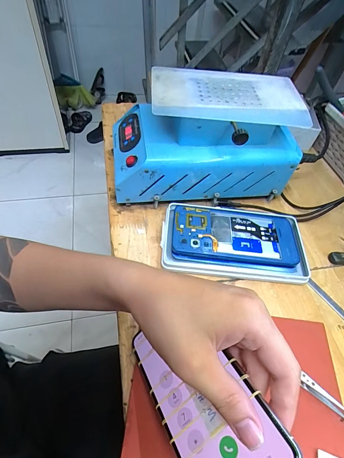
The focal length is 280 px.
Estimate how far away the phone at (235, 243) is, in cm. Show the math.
Opposite edges: (161, 236), (305, 251)
Physical size across the view ≈ 18.9 cm
Size in pixels = √((305 - 161)² + (251 - 236)²) = 145 px
Distance = focal length · physical size / size in pixels = 280 · 18.9 / 145 = 36.5 cm
